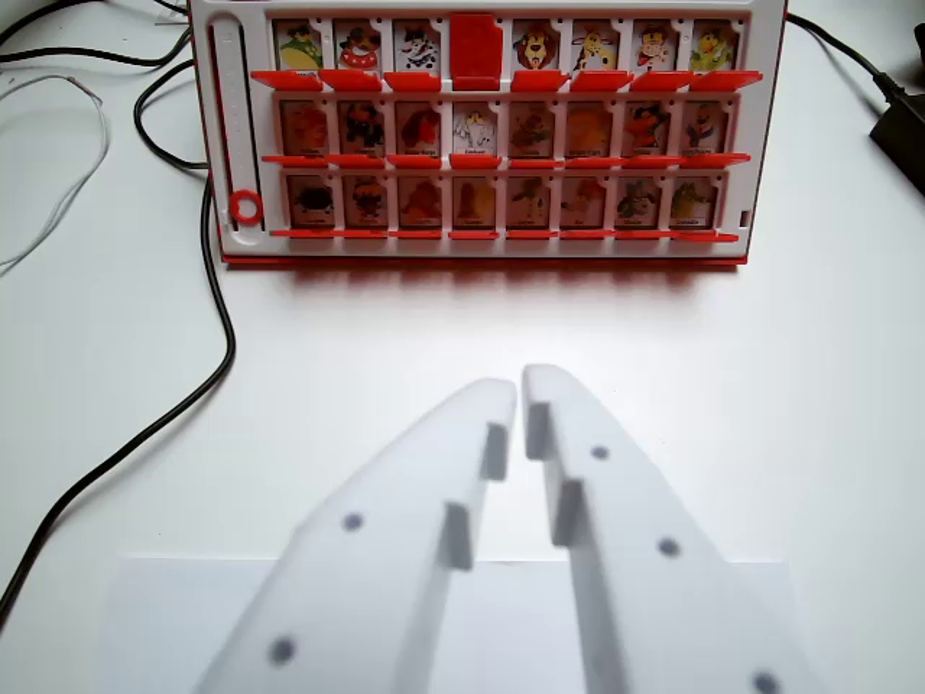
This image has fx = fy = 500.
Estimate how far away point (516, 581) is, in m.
0.21
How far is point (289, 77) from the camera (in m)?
0.25
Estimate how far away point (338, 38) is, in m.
0.27
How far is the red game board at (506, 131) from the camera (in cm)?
27.2
